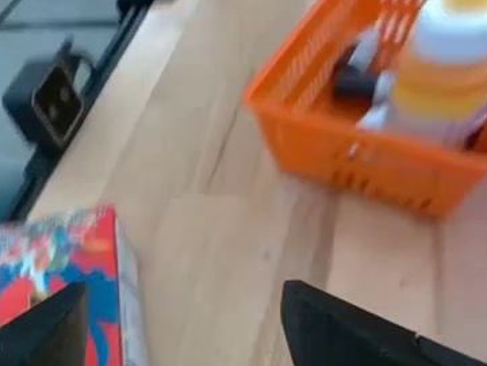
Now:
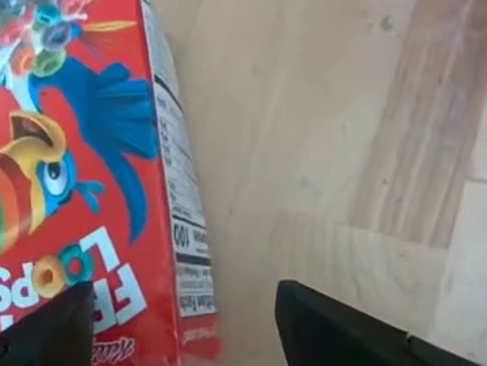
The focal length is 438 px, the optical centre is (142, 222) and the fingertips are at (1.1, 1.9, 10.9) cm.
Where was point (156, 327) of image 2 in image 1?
out of view
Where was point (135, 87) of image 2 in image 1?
[108, 283]
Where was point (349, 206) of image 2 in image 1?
out of view
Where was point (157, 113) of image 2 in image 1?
[120, 297]
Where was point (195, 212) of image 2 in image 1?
[142, 363]
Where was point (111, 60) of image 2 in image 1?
[95, 266]
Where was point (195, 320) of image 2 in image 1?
out of view
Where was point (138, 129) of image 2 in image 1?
[108, 306]
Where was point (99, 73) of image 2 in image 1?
[87, 274]
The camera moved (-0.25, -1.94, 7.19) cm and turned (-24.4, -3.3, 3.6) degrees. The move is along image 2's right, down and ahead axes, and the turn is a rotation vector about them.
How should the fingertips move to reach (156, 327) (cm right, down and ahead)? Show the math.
In image 1: out of view, so can't triangulate
Depth by eye ≈ 10.5 cm
Right of the camera = (x − centre x) × depth ÷ focal length = (156 − 142) × 10.5 ÷ 438 = 0.3 cm
Down from the camera = (y − centre y) × depth ÷ focal length = (327 − 222) × 10.5 ÷ 438 = 2.5 cm
From the fingertips = (right, down, depth) − fingertips = (0.3, 2.5, 10.5) − (1.1, 1.9, 10.9) = (-0.8, 0.6, -0.4) cm
Between the fingers? yes
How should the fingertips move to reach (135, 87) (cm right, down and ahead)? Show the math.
In image 1: (108, 283)
Lens distortion: small
Corrected for the turn = (108, 283) rotated by (24.4, 3.3, -3.6) degrees = (131, 94)
Disparity in y = 94 − 87 = 7 px, too small to triangulate
Depth by eye ≈ 11.8 cm
Right of the camera = (x − centre x) × depth ÷ focal length = (135 − 142) × 11.8 ÷ 438 = -0.2 cm
Down from the camera = (y − centre y) × depth ÷ focal length = (87 − 222) × 11.8 ÷ 438 = -3.6 cm
From the fingertips = (right, down, depth) − fingertips = (-0.2, -3.6, 11.8) − (1.1, 1.9, 10.9) = (-1.3, -5.5, 0.9) cm
Between the fingers? no
